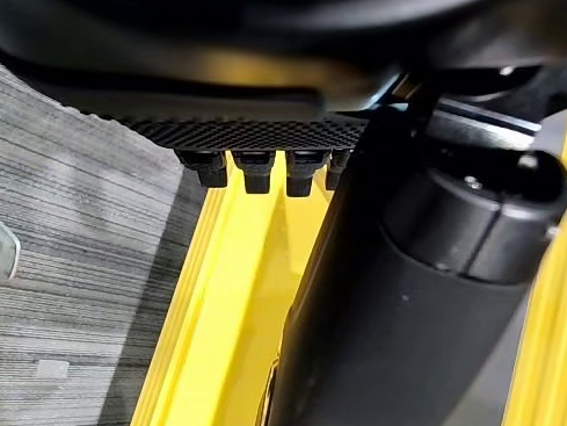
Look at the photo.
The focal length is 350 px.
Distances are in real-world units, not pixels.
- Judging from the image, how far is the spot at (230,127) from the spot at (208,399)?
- 53 centimetres.
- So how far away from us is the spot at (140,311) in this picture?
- 65 centimetres.
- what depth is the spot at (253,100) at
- 7 centimetres.
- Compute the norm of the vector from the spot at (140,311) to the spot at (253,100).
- 67 centimetres.
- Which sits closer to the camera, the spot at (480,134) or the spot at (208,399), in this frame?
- The spot at (480,134).
